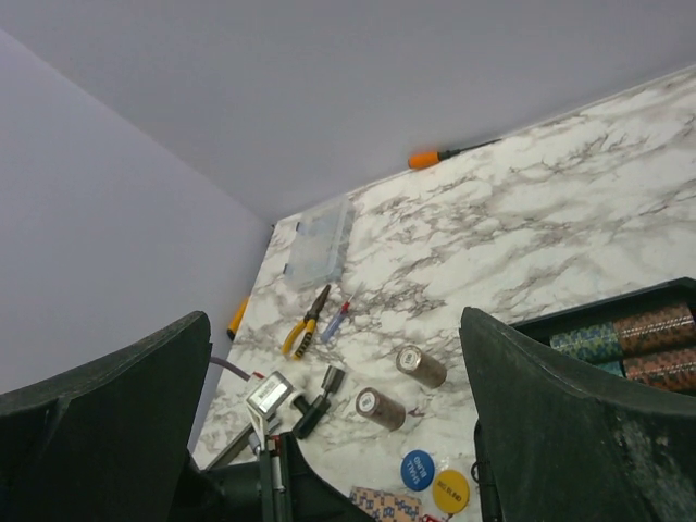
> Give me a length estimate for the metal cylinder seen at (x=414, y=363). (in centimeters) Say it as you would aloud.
eight centimetres
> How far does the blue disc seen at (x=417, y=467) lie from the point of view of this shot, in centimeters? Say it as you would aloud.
fifty-five centimetres
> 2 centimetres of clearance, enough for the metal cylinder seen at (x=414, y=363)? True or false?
false
